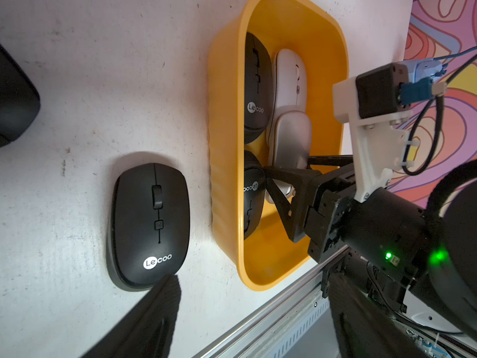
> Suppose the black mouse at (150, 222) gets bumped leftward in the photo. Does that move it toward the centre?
No.
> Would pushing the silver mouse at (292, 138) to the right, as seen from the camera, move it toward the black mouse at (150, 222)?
No.
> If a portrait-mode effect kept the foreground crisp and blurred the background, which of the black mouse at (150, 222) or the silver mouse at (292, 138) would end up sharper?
The black mouse.
